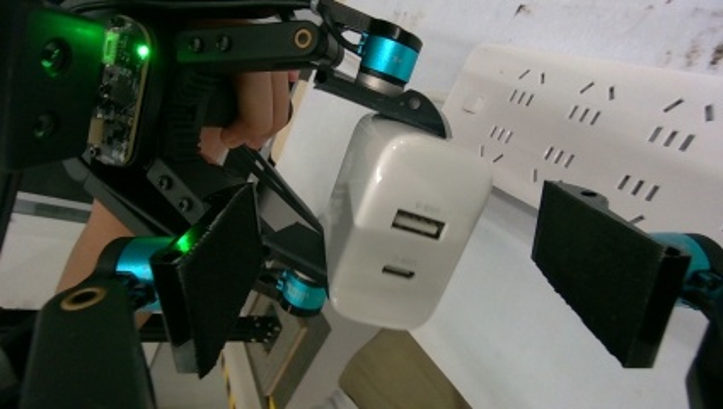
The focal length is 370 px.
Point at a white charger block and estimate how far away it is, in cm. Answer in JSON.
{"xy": [413, 186], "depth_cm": 6.7}
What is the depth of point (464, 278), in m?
0.26
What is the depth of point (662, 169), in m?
0.17
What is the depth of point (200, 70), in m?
0.10
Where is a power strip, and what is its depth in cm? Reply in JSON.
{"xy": [604, 125], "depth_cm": 18.8}
